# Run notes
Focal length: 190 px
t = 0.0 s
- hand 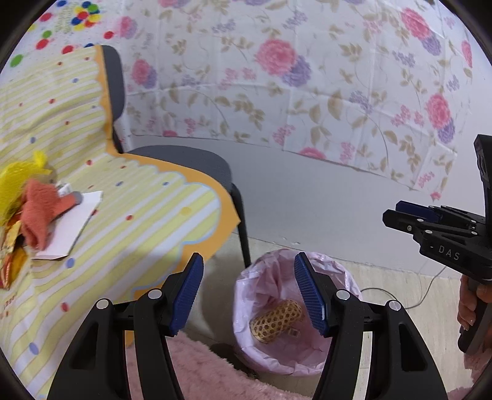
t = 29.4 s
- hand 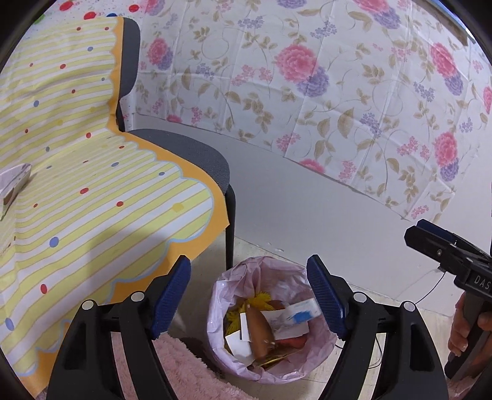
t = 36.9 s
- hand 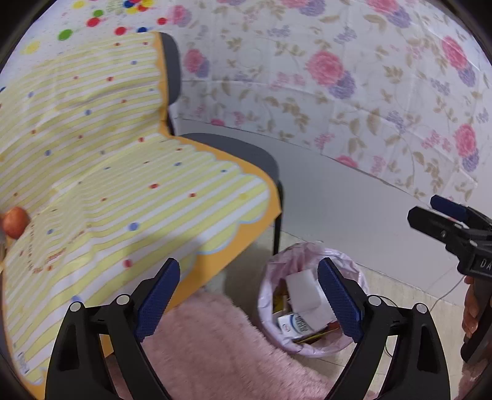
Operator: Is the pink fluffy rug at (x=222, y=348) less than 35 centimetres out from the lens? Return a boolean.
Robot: true
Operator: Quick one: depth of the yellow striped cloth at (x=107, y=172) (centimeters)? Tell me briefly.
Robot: Close to 33.4 centimetres.
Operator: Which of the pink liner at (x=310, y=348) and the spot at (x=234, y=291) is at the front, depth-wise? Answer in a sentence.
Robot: The pink liner at (x=310, y=348) is closer.
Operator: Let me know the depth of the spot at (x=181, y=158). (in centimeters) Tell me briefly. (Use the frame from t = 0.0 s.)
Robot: Looks like 32.0 centimetres.
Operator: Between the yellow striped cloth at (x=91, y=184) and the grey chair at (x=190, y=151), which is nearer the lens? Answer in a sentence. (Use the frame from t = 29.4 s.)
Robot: It looks like the yellow striped cloth is nearer.
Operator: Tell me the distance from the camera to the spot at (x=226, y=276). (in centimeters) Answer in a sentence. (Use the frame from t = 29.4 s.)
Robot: I'd say 35.5 centimetres.
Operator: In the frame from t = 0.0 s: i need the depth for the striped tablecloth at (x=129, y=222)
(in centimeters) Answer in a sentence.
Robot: The striped tablecloth at (x=129, y=222) sits about 20.0 centimetres away.
